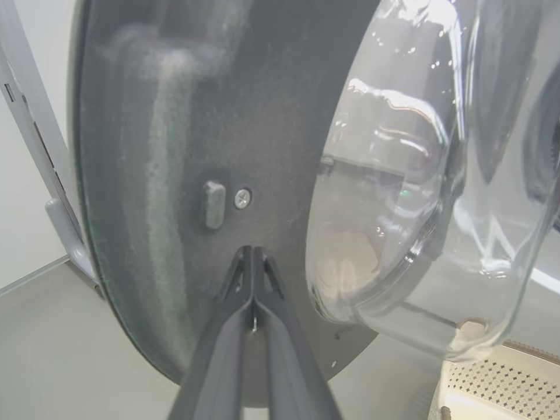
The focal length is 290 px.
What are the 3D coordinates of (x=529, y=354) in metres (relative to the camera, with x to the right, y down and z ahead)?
(0.358, 0.207, 0.434)

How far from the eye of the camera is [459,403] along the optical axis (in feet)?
1.572

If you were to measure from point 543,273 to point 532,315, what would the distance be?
7.9 cm

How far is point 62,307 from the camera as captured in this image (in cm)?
59.3

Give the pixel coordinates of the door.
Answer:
[203, 116]

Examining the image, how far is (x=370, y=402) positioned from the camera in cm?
48.2

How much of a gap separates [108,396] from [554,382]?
2.254ft

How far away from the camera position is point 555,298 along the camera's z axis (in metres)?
0.434

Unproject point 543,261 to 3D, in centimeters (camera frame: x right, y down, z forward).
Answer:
(37.0, 7.3, 43.0)

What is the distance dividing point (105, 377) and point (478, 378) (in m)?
0.629

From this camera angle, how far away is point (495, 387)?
475 millimetres

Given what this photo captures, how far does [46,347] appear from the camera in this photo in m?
0.515

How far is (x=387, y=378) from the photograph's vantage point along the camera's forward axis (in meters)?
0.516

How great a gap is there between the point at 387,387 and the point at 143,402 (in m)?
0.410

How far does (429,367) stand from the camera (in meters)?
0.536

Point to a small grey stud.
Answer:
(214,203)

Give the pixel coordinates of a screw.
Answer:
(242,199)
